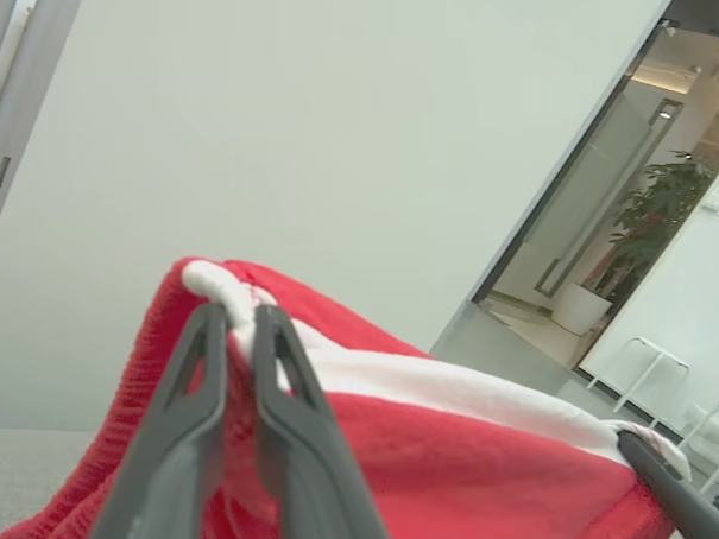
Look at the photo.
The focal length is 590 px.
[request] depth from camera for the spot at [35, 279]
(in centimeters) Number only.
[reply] 63.0
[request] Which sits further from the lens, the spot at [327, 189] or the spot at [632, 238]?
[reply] spot at [632, 238]
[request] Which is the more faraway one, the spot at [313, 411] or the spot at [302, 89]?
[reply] spot at [302, 89]
